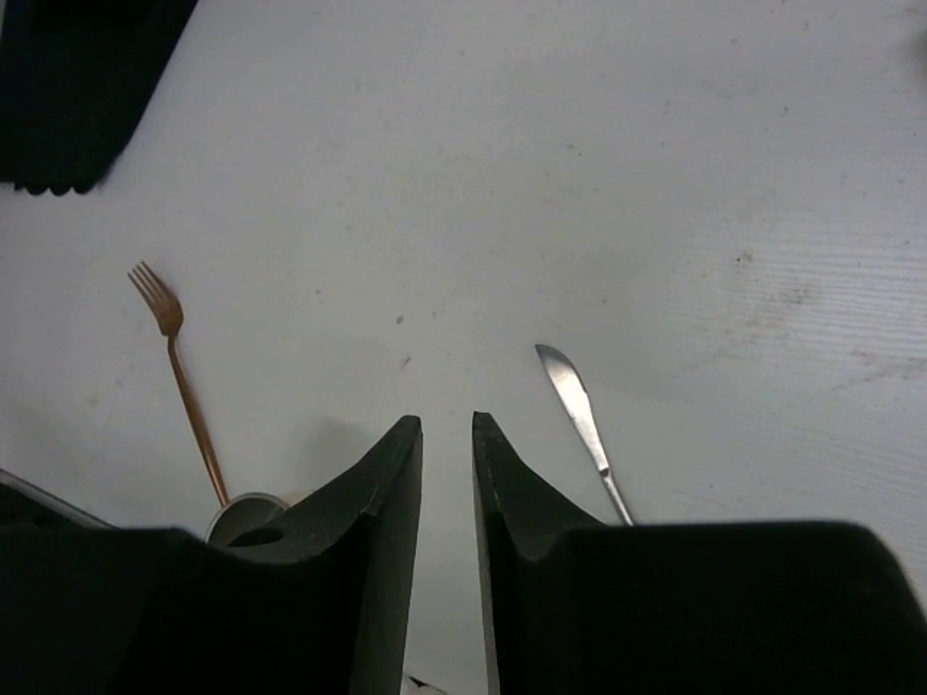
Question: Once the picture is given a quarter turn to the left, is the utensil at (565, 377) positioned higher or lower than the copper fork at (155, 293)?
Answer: higher

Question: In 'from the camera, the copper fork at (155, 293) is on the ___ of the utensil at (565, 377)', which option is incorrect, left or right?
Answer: right

